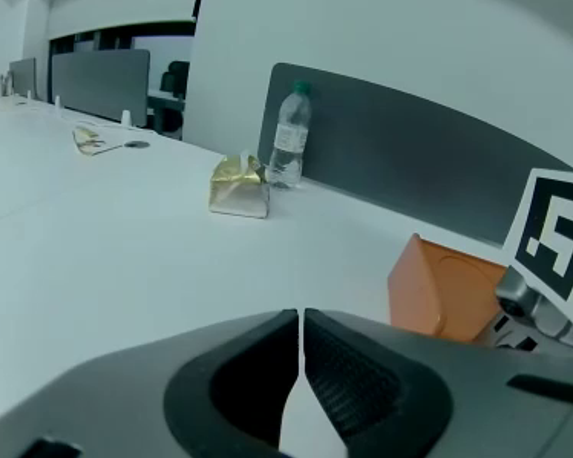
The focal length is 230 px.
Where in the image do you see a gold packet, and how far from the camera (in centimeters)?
(241, 187), 34.3 centimeters

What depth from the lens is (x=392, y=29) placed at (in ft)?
1.581

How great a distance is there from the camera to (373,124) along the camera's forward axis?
1.365 ft

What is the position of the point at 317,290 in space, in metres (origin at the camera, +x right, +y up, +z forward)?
(0.036, -0.073, 0.272)

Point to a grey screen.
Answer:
(448, 160)

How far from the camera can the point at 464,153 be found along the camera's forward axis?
377 mm

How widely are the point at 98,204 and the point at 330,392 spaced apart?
391 mm

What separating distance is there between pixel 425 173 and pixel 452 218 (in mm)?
129

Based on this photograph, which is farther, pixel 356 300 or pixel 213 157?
pixel 213 157

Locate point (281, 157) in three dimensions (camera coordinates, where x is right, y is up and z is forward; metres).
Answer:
(-0.011, 0.140, 0.437)

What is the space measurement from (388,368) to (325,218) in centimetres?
36.4

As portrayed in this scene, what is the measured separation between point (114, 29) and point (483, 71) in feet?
5.731

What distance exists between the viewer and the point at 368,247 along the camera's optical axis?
36.3 centimetres

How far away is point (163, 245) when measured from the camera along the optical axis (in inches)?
10.88

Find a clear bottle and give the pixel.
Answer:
[287,127]

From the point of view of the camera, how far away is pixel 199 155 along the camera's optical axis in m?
0.557

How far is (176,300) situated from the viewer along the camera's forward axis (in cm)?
22.1

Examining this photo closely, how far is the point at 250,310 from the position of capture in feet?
0.764

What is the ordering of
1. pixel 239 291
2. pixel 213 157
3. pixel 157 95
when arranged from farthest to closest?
pixel 157 95 > pixel 213 157 > pixel 239 291
